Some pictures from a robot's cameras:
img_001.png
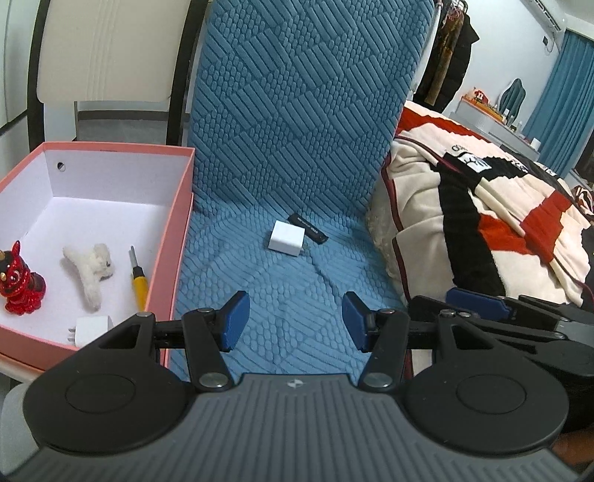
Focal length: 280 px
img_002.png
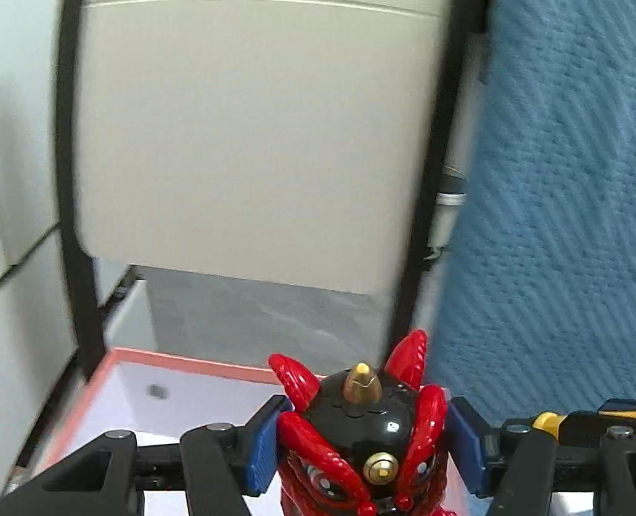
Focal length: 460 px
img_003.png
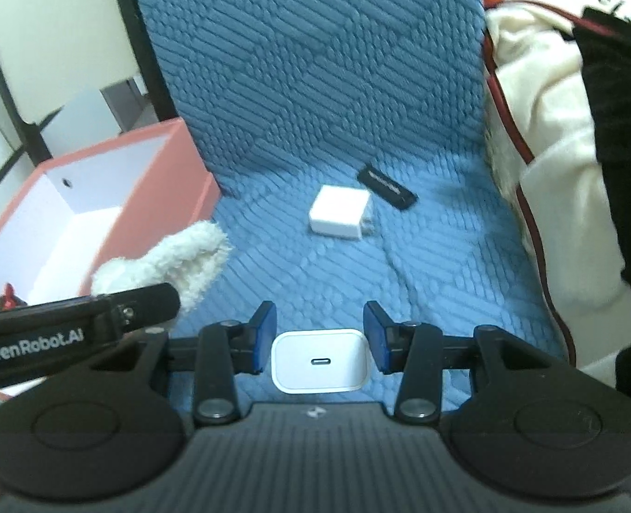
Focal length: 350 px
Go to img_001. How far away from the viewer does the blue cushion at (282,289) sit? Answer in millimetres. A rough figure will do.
399
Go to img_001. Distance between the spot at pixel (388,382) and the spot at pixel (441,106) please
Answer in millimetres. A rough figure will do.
1793
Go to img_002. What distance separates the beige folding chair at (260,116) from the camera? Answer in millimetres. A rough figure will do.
355
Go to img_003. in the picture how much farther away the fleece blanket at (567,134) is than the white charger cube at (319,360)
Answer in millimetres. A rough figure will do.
68
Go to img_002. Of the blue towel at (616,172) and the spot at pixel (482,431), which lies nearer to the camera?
spot at pixel (482,431)
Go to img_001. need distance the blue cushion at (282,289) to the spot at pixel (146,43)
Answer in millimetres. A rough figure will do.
450
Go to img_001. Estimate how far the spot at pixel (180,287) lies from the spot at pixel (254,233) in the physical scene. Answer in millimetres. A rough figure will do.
172
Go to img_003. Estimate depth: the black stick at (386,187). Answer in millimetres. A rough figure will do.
382
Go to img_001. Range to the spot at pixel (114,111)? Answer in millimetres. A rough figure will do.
1563
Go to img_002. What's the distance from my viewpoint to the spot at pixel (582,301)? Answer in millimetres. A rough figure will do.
368
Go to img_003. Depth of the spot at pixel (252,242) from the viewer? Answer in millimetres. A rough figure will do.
376
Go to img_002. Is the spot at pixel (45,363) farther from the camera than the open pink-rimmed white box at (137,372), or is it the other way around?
spot at pixel (45,363)
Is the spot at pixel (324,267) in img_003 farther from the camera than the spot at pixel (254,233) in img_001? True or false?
False
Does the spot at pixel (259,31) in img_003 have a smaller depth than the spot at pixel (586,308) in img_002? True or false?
True
